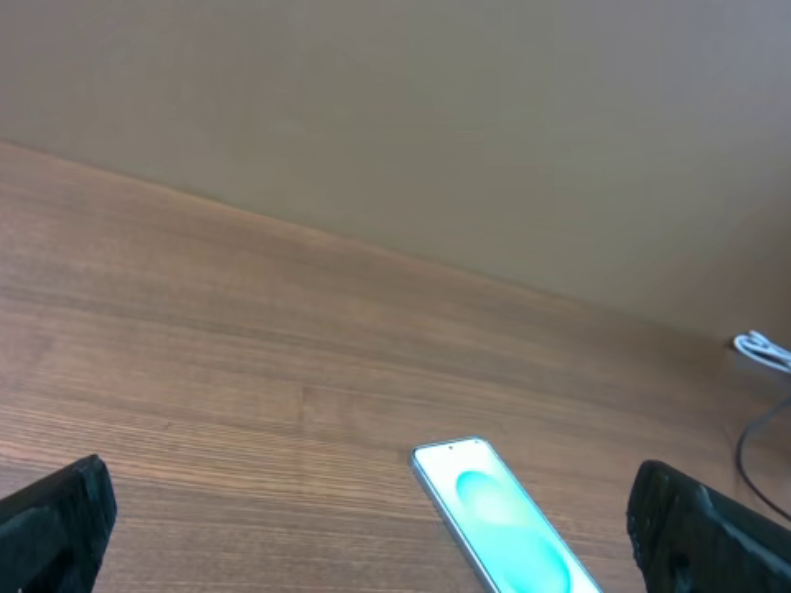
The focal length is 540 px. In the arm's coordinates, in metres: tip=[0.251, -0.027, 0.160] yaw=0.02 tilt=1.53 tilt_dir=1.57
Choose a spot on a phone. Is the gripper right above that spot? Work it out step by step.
Phone: at (513, 544)
Going straight down, the gripper lands: below the image
Gap right in the image ≈ 0.153 m
Gap up in the image ≈ 0.145 m
Image right, in the arm's axes = (cos(yaw), sin(yaw)) = (cos(0.02), sin(0.02)) = (1.000, 0.020)
Image up, in the arm's axes = (-sin(yaw), cos(yaw)) = (-0.020, 1.000)
Move = gap right × image right + gap up × image up = 0.153 × (1.000, 0.020) + 0.145 × (-0.020, 1.000) = (0.150, 0.148) m
New position = tip + move = (0.251, -0.027) + (0.150, 0.148) = (0.401, 0.121) m
Length of the move = √(0.150² + 0.148²) = 0.211 m
Lined up (within 0.02 m)? 0.211 ≥ 0.02, so no
